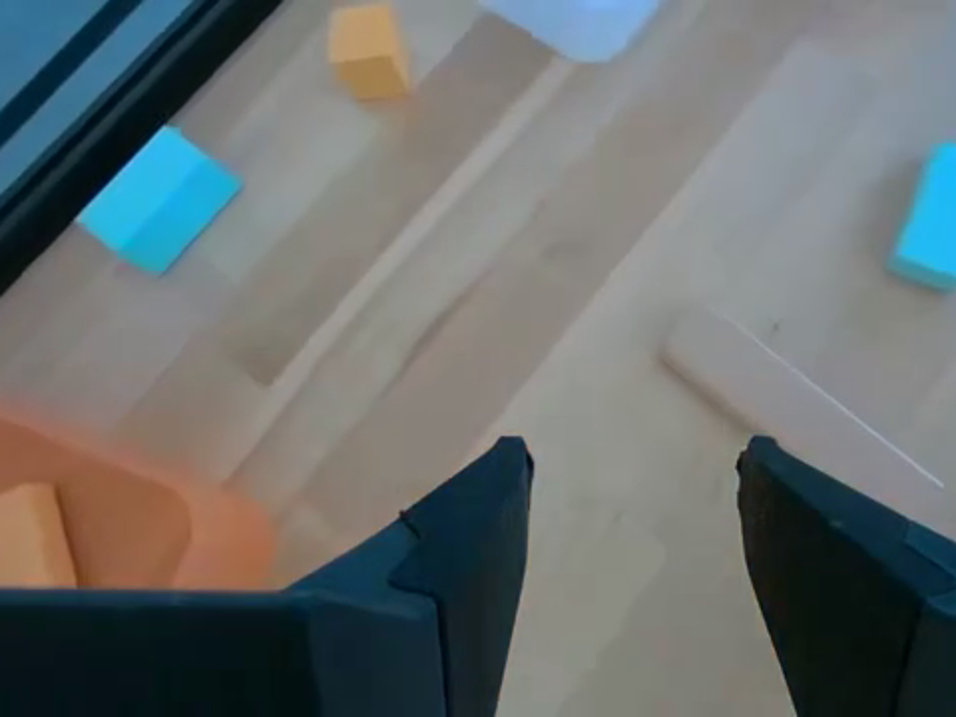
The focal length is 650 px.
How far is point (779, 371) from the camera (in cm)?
27.7
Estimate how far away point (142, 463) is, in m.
0.29
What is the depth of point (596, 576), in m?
0.27
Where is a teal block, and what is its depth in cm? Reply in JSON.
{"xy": [949, 212], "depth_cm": 27.4}
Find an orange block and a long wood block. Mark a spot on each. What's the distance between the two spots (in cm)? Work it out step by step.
Orange block: at (20, 536), depth ≈ 26.8 cm
Long wood block: at (801, 407), depth ≈ 27.3 cm
Difference across the image ≈ 33.3 cm
Depth difference = 27.3 - 26.8 = 0.5 cm
Straight-line distance = √(difference across the image² + depth difference²) = √(33.3² + 0.5²) = 33.3 cm
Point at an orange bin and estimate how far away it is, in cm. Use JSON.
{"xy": [106, 496], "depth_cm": 28.9}
